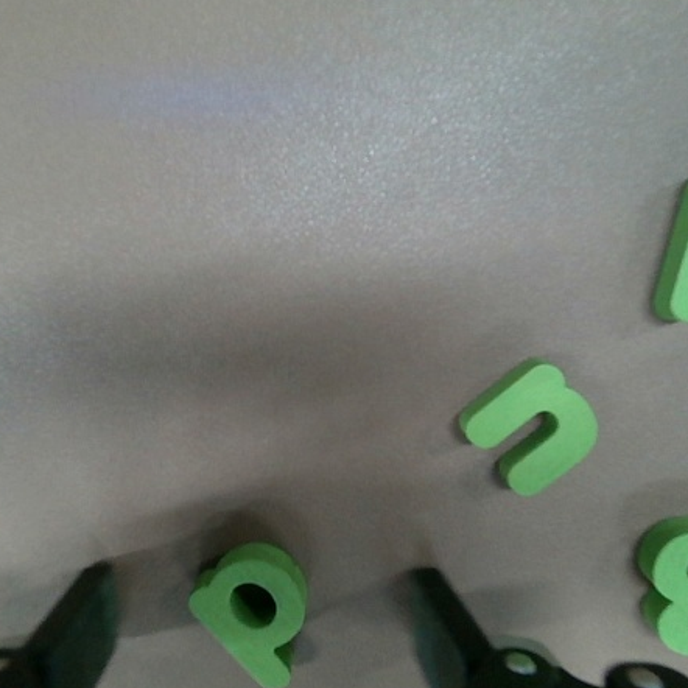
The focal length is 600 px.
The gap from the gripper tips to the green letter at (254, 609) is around 17 millimeters.
